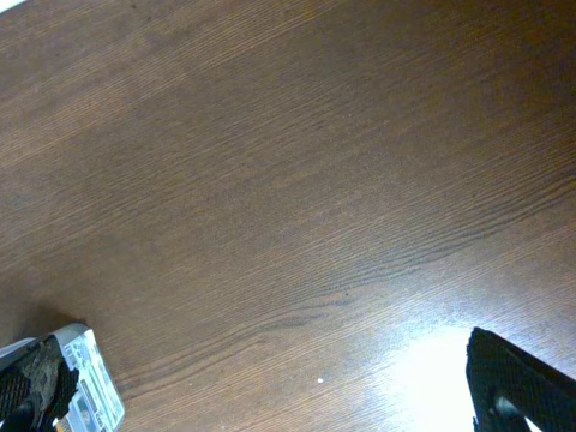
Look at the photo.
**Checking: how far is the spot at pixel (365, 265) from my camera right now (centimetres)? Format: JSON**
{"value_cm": 40}

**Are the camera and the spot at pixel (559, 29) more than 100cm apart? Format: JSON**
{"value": false}

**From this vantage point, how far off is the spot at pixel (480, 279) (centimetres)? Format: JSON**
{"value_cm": 41}

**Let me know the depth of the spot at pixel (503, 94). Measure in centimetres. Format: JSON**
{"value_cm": 41}

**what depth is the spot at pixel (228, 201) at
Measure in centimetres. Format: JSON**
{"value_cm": 39}

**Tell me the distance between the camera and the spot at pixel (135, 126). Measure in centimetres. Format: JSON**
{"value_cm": 38}

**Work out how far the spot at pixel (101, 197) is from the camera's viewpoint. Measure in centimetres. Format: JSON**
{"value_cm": 38}

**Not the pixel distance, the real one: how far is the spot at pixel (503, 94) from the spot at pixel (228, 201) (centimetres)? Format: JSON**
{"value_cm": 30}

